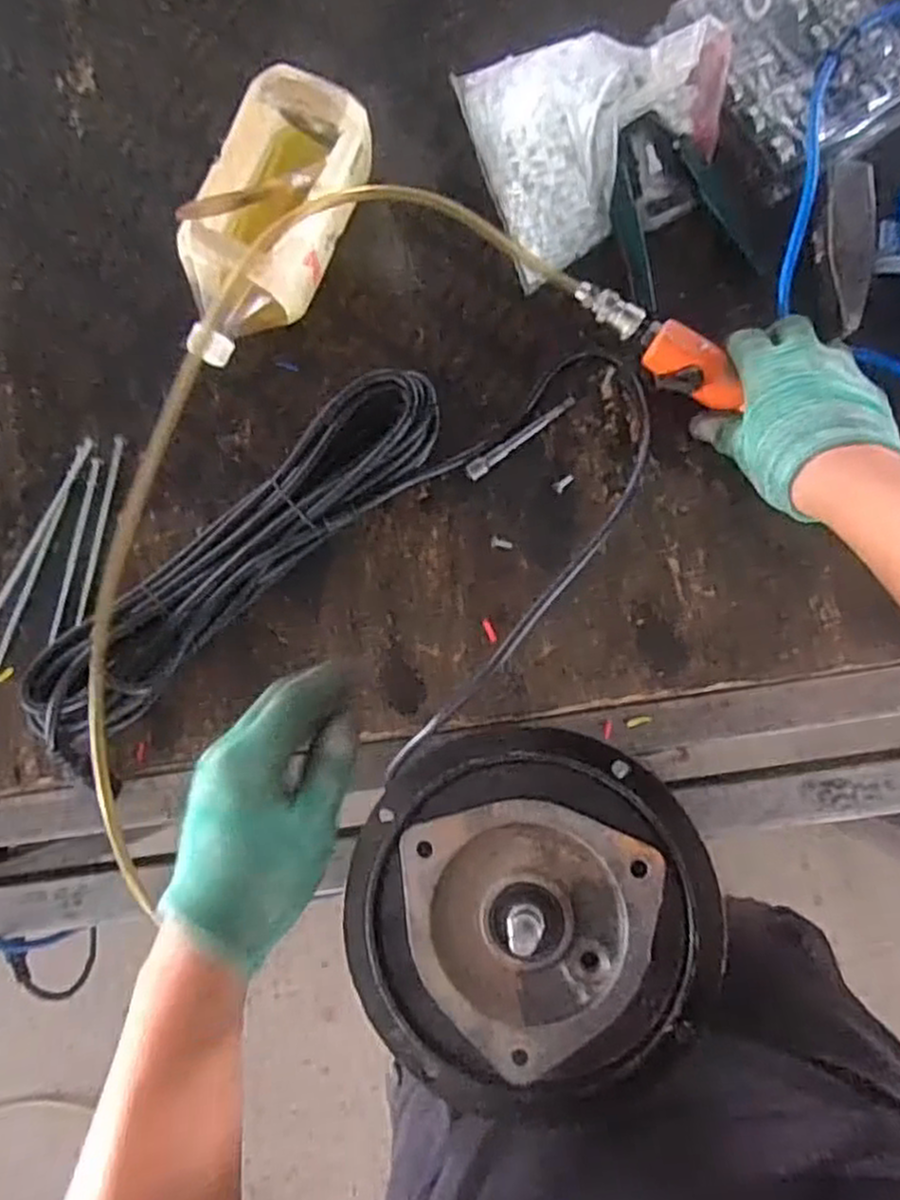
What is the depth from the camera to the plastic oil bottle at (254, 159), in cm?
56.3
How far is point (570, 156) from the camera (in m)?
0.53
